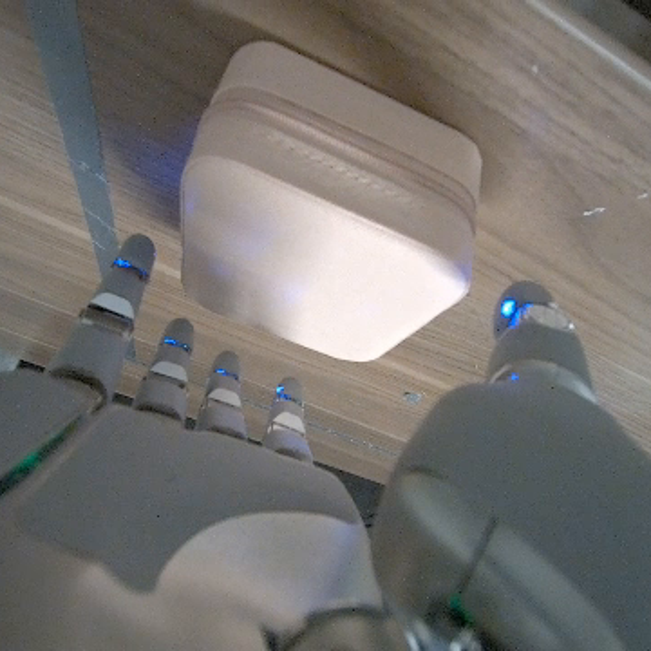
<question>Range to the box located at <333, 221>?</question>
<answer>11.6 cm</answer>
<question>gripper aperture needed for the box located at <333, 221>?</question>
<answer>8.9 cm</answer>
